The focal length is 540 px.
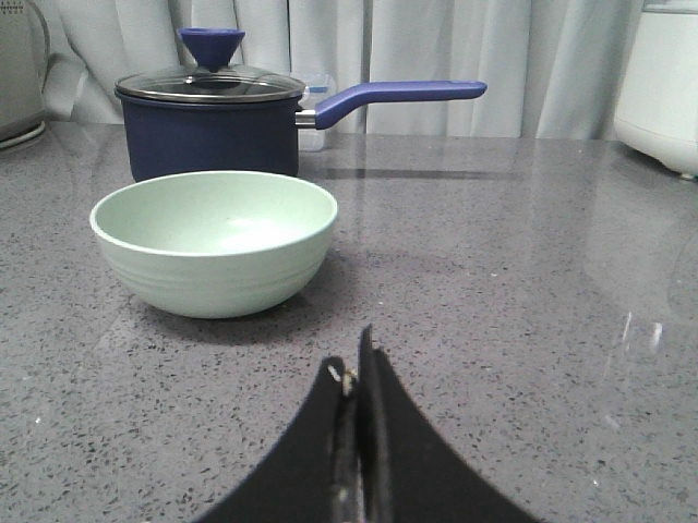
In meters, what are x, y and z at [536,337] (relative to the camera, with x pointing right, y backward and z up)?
(0.104, -0.293, -0.048)

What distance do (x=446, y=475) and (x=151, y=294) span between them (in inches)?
8.84

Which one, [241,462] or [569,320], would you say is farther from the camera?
[569,320]

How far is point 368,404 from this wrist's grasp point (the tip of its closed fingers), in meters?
0.03

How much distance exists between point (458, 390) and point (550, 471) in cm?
5.3

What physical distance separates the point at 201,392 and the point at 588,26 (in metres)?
0.67

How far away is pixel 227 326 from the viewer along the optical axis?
29.4 cm

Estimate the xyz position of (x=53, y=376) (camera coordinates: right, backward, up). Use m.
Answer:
(-0.135, -0.251, -0.059)

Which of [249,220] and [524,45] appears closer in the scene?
[249,220]

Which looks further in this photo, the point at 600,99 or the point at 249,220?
the point at 600,99

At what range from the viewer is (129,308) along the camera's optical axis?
30.9 centimetres

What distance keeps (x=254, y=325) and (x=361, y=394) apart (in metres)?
0.21

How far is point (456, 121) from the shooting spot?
2.460 ft

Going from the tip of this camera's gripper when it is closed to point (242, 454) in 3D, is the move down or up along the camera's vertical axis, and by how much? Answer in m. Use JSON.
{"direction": "down", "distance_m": 0.049}

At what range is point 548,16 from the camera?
0.69m

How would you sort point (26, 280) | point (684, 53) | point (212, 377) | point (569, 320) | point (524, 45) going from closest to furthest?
point (212, 377) < point (569, 320) < point (26, 280) < point (684, 53) < point (524, 45)

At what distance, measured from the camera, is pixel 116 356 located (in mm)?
266

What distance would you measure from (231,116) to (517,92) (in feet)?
1.45

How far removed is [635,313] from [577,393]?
3.87 inches

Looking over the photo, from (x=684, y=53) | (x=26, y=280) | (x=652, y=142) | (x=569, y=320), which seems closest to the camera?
(x=569, y=320)

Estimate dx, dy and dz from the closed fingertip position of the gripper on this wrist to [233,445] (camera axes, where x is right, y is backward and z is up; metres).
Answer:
(-0.048, -0.099, -0.046)

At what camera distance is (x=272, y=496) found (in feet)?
0.22

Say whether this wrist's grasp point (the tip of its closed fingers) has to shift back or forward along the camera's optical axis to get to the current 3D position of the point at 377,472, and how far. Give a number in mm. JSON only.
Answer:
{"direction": "back", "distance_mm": 44}

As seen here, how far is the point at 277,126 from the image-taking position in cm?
47.0

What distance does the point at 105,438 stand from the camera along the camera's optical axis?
21.7 cm

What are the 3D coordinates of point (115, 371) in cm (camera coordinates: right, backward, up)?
(-10.9, -25.6, -5.8)

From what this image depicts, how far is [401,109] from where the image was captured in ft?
2.44
